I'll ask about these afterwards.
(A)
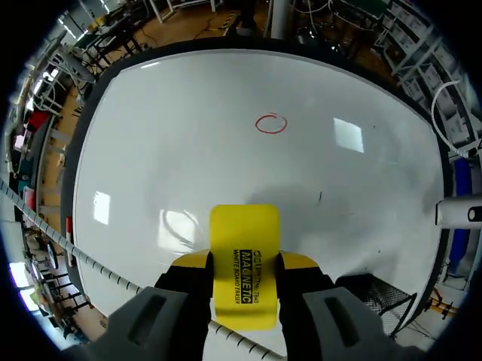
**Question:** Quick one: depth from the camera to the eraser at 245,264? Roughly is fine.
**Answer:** Approximately 9 centimeters.

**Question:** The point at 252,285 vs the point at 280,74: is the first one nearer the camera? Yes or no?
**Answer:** Yes.

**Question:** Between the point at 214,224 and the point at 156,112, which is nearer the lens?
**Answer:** The point at 214,224.

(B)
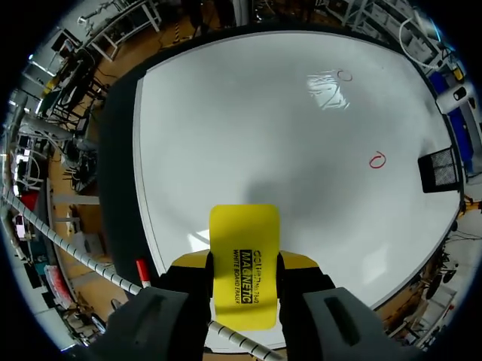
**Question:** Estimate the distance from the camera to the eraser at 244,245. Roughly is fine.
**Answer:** Approximately 10 centimeters.

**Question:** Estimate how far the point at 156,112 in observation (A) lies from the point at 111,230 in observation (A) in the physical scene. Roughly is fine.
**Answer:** Approximately 20 centimeters.

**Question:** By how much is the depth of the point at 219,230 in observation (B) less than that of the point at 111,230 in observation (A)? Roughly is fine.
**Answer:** 8 centimeters.

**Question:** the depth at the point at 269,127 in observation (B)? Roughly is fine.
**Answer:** Approximately 19 centimeters.

